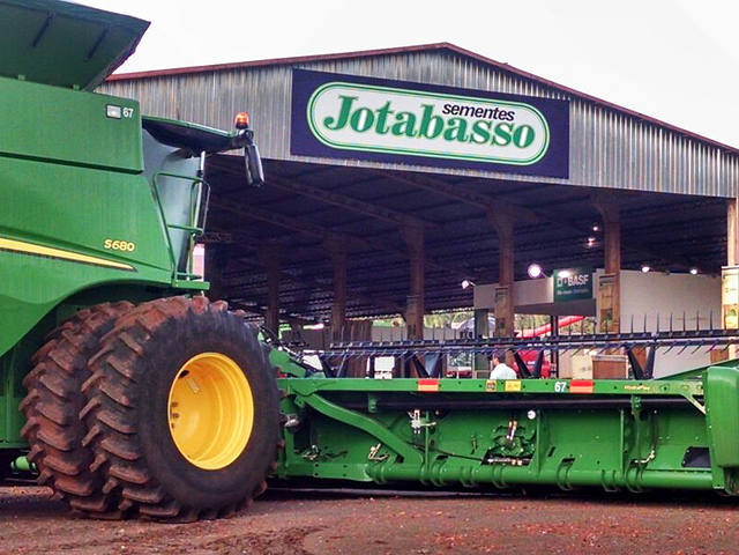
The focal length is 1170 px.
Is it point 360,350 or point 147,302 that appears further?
point 360,350

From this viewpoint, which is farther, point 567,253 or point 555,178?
point 567,253

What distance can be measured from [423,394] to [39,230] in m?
3.75

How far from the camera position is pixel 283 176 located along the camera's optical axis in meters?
29.2

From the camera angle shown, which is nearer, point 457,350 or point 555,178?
point 457,350

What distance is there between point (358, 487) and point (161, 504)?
2.96m

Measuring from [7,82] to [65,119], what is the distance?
48 cm

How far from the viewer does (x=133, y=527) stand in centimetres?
776

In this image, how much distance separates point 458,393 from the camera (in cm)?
989

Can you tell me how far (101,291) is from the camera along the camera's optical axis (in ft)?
28.4

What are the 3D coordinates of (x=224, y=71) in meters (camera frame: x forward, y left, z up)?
(23.12, 2.87, 4.08)

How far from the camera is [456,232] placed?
36.2 m

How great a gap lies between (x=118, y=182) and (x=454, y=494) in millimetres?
4258

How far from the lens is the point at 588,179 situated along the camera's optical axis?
26891mm

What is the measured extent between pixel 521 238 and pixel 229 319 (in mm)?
29011

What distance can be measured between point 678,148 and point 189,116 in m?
11.9

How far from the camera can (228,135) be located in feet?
31.9

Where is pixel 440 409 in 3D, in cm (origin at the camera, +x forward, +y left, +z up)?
(1005, -61, -114)

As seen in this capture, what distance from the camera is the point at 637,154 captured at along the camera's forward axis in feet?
89.5

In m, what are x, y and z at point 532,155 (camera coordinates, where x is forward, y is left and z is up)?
(26.27, -3.67, 2.74)

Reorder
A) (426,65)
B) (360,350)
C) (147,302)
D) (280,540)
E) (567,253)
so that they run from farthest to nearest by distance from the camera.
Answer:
(567,253) → (426,65) → (360,350) → (147,302) → (280,540)

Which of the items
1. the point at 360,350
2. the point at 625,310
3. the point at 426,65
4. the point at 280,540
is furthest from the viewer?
the point at 625,310

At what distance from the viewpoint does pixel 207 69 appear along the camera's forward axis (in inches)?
899
